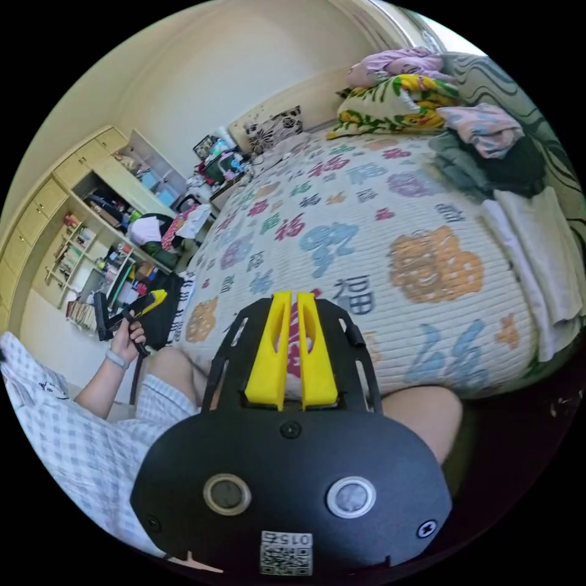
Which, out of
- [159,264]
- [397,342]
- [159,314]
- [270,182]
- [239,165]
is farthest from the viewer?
[159,264]

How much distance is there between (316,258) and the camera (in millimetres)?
418

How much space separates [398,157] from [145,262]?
9.569 ft

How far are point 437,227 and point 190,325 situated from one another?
837 mm

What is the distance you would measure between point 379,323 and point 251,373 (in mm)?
261

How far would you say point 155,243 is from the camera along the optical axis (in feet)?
4.788

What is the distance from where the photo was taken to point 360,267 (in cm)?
34.3

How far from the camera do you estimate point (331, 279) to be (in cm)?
36.8

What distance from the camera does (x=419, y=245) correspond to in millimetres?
287

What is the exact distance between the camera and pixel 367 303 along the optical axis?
30.0 centimetres

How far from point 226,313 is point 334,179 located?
25.38 inches

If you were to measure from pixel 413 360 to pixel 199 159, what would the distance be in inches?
122.48

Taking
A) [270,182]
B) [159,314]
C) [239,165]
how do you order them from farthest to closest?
[239,165], [270,182], [159,314]

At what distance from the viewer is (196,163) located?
1.869m

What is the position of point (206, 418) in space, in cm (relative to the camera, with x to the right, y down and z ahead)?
(-3.0, 4.1, 4.5)

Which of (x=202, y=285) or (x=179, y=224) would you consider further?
(x=179, y=224)

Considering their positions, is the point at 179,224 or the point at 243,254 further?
the point at 179,224

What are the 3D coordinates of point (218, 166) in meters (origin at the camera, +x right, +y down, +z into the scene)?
(-0.911, -1.567, 1.607)

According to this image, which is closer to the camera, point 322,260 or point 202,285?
point 322,260

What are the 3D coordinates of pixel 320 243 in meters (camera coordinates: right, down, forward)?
(0.071, -0.141, 0.437)

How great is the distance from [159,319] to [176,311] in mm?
88

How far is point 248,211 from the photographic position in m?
0.856

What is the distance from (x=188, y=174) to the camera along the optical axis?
198.3 centimetres
